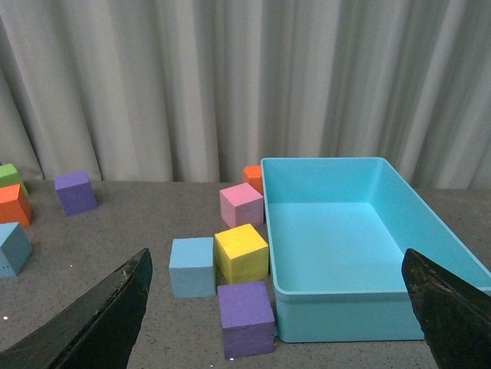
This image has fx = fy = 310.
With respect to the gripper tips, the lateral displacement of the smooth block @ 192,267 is three inches to the left.
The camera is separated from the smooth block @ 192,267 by sixteen inches.
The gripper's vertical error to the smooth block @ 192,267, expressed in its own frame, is nine inches down.
